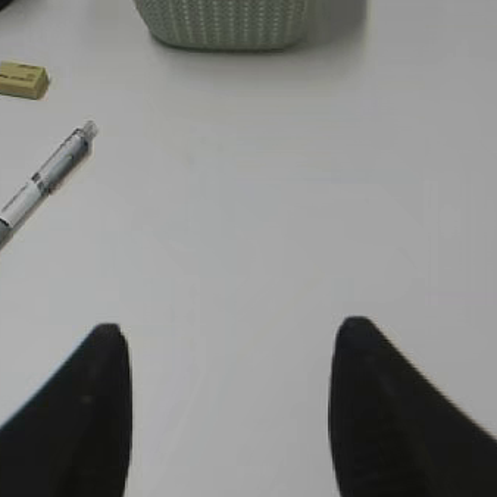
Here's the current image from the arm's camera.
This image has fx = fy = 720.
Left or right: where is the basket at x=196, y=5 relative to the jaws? left
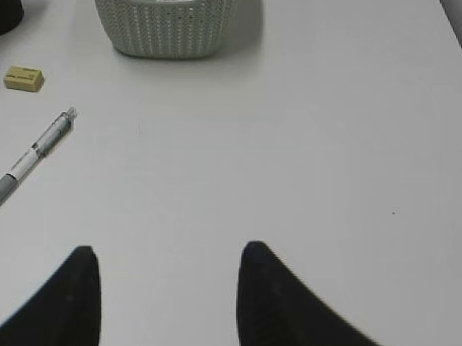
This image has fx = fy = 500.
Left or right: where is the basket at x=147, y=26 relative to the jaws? left
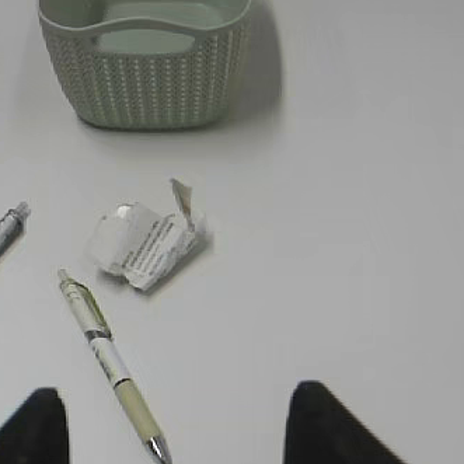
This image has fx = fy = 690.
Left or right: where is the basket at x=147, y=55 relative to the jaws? left
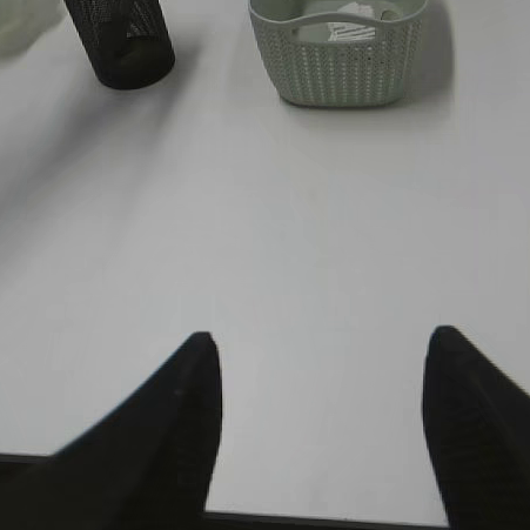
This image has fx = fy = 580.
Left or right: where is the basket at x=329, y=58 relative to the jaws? right
